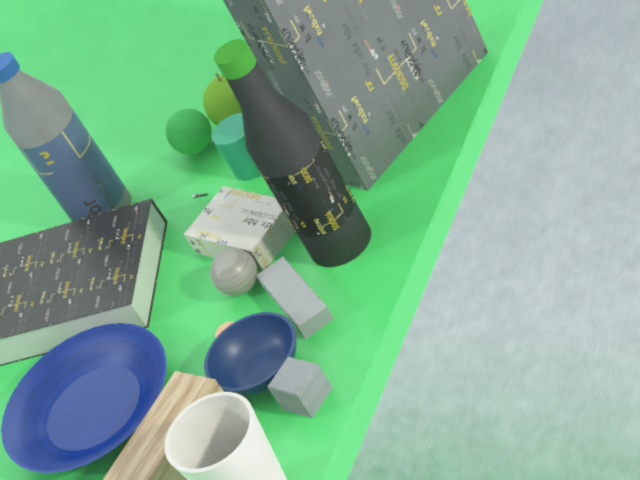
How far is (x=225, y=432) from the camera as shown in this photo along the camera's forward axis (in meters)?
1.205

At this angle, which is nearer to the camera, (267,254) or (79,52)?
(267,254)

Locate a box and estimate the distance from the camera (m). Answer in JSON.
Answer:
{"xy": [241, 226], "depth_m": 1.425}

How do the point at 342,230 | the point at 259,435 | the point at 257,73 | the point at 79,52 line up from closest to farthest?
1. the point at 259,435
2. the point at 257,73
3. the point at 342,230
4. the point at 79,52

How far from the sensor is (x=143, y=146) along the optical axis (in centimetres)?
163.5

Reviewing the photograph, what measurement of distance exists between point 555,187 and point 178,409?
1.129 metres

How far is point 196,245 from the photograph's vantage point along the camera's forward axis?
1.456 m

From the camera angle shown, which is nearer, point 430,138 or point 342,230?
point 342,230

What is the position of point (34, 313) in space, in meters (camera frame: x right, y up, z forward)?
(-0.268, -0.069, 1.452)

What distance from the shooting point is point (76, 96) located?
1761 mm

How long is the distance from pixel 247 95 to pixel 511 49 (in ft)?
1.159

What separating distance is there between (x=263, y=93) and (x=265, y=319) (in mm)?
198

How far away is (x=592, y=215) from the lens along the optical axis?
2199 millimetres

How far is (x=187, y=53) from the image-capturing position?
1.728 m

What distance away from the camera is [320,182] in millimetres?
1318

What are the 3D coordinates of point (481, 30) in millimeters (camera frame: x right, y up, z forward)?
(160, 208, 1533)

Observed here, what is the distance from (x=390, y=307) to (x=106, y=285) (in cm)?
28.7

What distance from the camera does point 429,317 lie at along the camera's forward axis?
86.24 inches
